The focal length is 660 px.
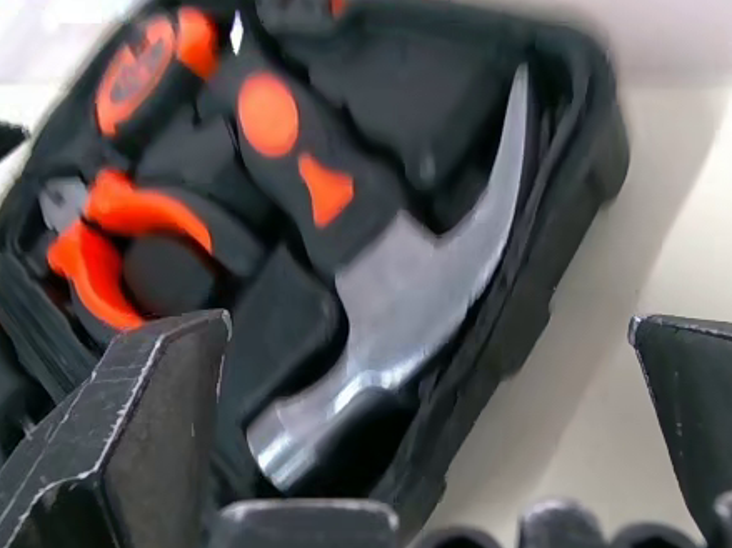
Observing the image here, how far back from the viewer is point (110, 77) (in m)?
0.277

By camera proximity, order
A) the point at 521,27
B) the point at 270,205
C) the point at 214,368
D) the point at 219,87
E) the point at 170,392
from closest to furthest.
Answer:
1. the point at 170,392
2. the point at 214,368
3. the point at 521,27
4. the point at 270,205
5. the point at 219,87

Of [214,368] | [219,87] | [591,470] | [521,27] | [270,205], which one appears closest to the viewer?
[214,368]

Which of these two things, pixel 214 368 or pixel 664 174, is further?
pixel 664 174

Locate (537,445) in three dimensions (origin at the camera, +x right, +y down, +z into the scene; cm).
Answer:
(3.8, 3.8, 14.2)

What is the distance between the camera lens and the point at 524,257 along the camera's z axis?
0.134 m

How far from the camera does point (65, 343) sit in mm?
215

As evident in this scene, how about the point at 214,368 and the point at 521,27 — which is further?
the point at 521,27

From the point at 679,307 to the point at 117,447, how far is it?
119 mm

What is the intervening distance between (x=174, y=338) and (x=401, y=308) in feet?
0.246

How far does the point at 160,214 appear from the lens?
0.707 feet

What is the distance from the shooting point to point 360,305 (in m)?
0.158

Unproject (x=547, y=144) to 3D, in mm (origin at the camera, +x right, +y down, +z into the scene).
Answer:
(40, -28, 144)

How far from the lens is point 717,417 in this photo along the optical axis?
0.258ft

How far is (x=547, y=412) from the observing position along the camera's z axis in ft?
0.472

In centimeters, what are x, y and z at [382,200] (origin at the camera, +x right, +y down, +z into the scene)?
(0.4, -1.8, 16.9)

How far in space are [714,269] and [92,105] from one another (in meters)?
0.249

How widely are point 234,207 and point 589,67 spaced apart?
10.8 cm

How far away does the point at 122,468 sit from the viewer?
62 millimetres

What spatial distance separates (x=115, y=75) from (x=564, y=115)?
199 millimetres

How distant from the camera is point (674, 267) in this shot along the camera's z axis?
0.143 meters

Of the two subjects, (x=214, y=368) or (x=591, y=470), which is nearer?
(x=214, y=368)

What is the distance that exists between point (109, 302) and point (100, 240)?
0.110 ft
